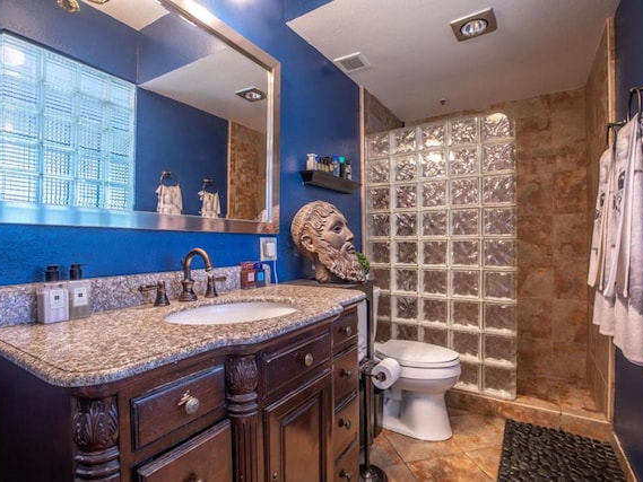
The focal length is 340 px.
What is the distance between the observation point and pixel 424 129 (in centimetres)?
232

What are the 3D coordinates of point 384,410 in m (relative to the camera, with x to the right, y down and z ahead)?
(0.39, 1.05, 2.10)

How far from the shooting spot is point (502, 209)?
6.76ft

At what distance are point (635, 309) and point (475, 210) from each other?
1.09m

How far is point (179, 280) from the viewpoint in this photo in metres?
1.22

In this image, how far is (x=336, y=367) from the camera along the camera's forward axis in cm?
121

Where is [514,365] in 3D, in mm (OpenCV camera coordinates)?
(1172, 755, 2075)

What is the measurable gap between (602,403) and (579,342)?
2.30 ft

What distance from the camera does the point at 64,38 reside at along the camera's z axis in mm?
963

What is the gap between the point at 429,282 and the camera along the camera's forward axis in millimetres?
2278

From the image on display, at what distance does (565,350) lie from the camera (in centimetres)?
260

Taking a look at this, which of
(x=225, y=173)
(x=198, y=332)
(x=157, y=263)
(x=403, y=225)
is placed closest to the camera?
(x=198, y=332)

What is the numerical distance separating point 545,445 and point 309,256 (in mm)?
1609

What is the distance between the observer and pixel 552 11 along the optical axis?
68.0 inches

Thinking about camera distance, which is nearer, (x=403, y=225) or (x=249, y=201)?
(x=249, y=201)

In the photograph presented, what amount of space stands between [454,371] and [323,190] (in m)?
1.28

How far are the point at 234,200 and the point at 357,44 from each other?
1.28m

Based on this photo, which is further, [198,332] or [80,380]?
[198,332]

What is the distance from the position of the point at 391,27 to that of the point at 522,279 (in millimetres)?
2126

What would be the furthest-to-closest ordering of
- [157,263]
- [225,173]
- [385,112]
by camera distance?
[385,112], [225,173], [157,263]

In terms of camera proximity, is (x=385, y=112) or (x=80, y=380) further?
(x=385, y=112)

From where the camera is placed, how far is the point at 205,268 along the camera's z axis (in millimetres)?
1320

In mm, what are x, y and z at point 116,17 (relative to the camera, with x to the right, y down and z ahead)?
(-667, -729, 1089)
